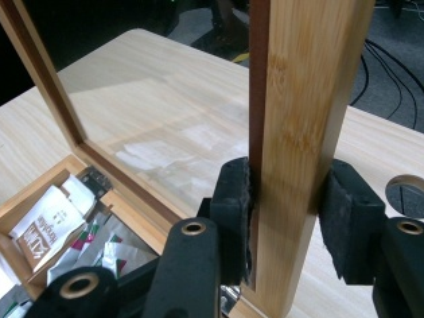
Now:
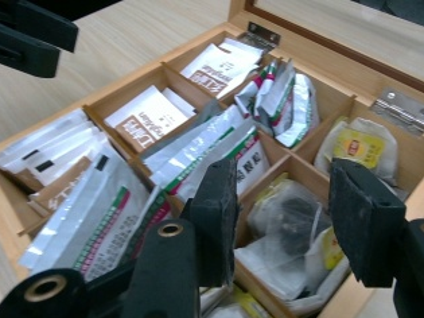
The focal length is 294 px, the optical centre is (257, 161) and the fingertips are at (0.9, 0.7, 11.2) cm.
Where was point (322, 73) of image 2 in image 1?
[143, 225]
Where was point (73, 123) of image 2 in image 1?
out of view
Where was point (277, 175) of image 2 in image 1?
out of view
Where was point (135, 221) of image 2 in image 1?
out of view
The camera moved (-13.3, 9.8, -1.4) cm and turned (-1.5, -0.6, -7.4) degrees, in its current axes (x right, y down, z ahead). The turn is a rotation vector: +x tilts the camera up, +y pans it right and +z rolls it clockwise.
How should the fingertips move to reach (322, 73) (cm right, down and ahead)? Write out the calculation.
Match in image 1: (143, 225)
Lens distortion: small
Without the rotation = (143, 225) rotated by (1.5, 0.6, 7.4) degrees = (140, 202)
Shift in x = 140 - 322 = -182 px
Pixels from centre = 140 - 257 = -117 px
Depth = (focal length * move right - pixels from centre * move ahead) / shift = (294 * (-13.3) - (-117) * (-1.4)) / (-182) = (-3910.2 - 163.8) / (-182) = -4074 / (-182) = 22.4 cm
Right of the camera = (x - centre x) * depth / focal length = (322 - 257) * 22.4 / 294 = 5.0 cm
Down from the camera = (y - centre y) * depth / focal length = (73 - 161) * 22.4 / 294 = -6.7 cm
From the fingertips = (right, down, depth) - fingertips = (5.0, -6.7, 22.4) - (0.9, 0.7, 11.2) = (4.1, -7.4, 11.2) cm
Between the fingers? no
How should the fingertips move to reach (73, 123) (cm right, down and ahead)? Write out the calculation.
Match in image 1: out of view, so can't triangulate
Depth by eye: about 20.7 cm
Right of the camera = (x - centre x) * depth / focal length = (73 - 257) * 20.7 / 294 = -13.0 cm
Down from the camera = (y - centre y) * depth / focal length = (123 - 161) * 20.7 / 294 = -2.7 cm
From the fingertips = (right, down, depth) - fingertips = (-13.0, -2.7, 20.7) - (0.9, 0.7, 11.2) = (-13.9, -3.4, 9.5) cm
Between the fingers? no
